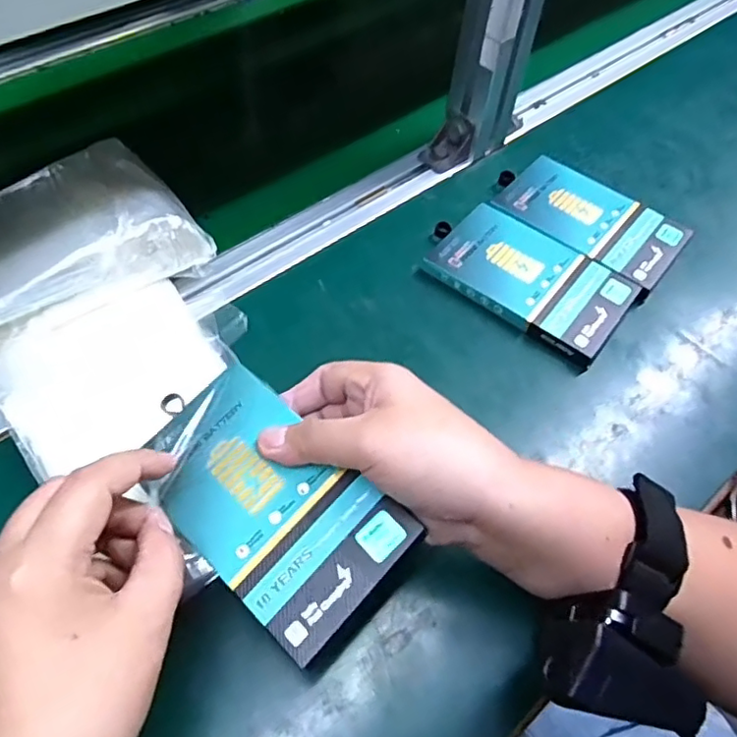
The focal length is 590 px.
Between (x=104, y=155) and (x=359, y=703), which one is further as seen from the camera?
(x=104, y=155)

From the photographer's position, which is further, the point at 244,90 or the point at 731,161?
the point at 244,90

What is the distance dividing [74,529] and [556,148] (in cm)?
48.6

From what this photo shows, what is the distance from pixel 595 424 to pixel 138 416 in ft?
0.909

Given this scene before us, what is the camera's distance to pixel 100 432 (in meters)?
0.327

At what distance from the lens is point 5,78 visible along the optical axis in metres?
0.551

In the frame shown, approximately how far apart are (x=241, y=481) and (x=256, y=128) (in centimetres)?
64.9

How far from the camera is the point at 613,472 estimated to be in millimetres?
351

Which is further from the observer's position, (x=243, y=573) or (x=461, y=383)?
(x=461, y=383)

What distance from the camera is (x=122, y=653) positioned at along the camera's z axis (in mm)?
209

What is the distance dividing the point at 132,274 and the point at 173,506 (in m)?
0.165

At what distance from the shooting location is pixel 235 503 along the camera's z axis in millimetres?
276

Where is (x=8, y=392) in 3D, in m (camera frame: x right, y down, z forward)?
(-0.206, 0.014, 0.335)

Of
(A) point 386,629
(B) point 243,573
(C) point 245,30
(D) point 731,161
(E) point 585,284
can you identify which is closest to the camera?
(B) point 243,573

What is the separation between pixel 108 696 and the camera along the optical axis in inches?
7.89

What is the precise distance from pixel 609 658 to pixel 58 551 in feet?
0.677

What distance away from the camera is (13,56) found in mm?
588

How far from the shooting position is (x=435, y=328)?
40.6 centimetres

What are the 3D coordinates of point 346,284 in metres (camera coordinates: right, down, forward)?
(-0.016, -0.061, 0.425)

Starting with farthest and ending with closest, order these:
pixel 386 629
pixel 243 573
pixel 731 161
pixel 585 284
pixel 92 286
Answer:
pixel 731 161
pixel 585 284
pixel 92 286
pixel 386 629
pixel 243 573

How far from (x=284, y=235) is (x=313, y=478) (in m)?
0.234

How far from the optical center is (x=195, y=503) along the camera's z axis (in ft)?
0.911

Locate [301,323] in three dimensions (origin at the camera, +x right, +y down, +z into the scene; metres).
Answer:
(-0.046, -0.031, 0.403)
